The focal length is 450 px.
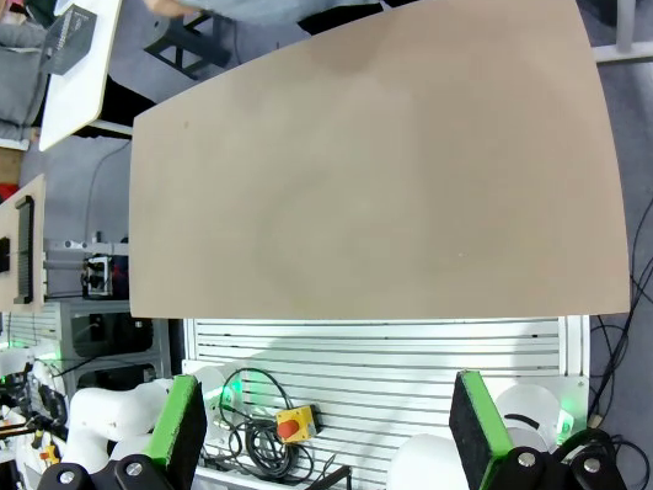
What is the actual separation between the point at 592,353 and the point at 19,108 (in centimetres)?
252.4

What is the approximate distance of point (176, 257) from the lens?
1.077 m

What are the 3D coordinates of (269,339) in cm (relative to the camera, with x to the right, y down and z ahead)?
(-13.9, 23.1, 107.8)

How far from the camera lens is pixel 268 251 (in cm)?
91.8

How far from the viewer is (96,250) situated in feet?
6.243

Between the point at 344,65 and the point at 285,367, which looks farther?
the point at 285,367

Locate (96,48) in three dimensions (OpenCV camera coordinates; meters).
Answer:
(-0.882, -0.772, 1.457)

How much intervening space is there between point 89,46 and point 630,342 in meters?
2.273

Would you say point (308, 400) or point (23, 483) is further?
point (23, 483)

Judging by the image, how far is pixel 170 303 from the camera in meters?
1.081

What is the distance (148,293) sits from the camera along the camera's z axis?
1.135m

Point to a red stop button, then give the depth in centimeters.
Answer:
[293,426], 93.7 centimeters

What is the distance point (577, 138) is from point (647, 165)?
92.2cm

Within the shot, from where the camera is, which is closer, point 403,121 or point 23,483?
point 403,121

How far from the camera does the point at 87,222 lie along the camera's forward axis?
3073 mm

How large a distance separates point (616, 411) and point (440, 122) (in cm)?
119.9

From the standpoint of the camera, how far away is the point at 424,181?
29.47 inches

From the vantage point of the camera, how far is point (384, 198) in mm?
788
